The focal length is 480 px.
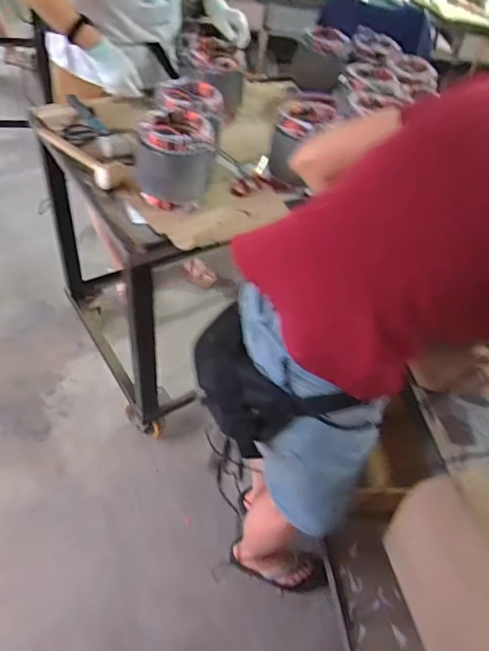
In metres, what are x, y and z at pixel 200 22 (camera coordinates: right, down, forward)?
(-0.131, -0.903, 1.416)

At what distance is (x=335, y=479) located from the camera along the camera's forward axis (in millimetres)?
718

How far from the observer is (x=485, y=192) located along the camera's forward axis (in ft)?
2.237

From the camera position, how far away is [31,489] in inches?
57.58

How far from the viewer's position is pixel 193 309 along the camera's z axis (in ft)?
7.302

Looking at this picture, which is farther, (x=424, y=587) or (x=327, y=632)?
(x=327, y=632)

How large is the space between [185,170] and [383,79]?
73.7 centimetres

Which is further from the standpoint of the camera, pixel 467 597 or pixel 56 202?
pixel 56 202

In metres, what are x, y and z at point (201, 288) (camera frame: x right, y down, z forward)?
(-0.199, -0.171, 2.184)

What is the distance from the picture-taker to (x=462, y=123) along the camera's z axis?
0.703 m

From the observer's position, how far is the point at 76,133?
1226mm

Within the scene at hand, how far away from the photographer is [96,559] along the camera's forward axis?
52.04 inches

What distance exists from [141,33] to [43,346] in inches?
45.19

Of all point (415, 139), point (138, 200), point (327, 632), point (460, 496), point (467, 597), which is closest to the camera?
point (467, 597)

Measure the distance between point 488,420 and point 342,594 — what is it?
663mm

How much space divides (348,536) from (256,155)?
1082mm

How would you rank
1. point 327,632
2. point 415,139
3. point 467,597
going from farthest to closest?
1. point 327,632
2. point 415,139
3. point 467,597

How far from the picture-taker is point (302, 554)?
1314mm

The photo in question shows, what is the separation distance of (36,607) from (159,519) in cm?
38.0

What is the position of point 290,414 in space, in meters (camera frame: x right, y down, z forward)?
(0.065, 0.124, 0.663)

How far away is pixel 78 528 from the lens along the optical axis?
1380 mm

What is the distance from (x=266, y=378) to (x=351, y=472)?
206 mm

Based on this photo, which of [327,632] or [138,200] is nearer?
[138,200]
